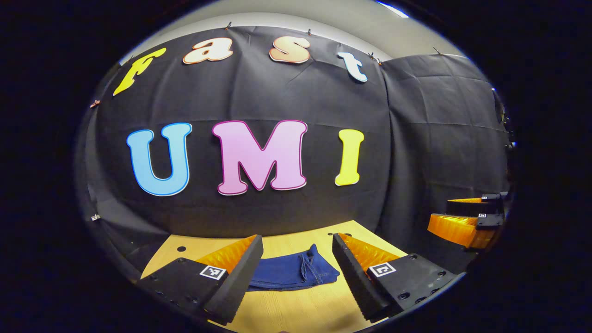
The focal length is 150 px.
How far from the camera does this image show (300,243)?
0.619m

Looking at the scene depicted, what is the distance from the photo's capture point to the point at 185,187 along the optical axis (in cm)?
42.0

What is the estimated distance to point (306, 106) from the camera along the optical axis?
53.7 cm

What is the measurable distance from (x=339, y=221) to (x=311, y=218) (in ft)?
0.670

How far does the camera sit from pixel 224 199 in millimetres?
494

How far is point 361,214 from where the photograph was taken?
0.857 metres

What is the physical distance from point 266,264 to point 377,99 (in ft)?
3.638

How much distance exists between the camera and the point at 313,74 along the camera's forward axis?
1.680ft

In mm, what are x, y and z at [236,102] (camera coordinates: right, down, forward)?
(-203, -260, 435)

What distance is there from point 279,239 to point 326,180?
397 millimetres

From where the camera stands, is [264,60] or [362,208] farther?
[362,208]

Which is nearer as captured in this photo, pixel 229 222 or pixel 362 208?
pixel 229 222

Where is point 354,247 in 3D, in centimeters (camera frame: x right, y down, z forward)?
(4.7, 7.0, 9.6)

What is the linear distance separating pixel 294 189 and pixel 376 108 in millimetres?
699

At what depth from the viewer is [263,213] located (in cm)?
57.8

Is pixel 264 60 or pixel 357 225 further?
pixel 357 225

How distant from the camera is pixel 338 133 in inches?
24.43
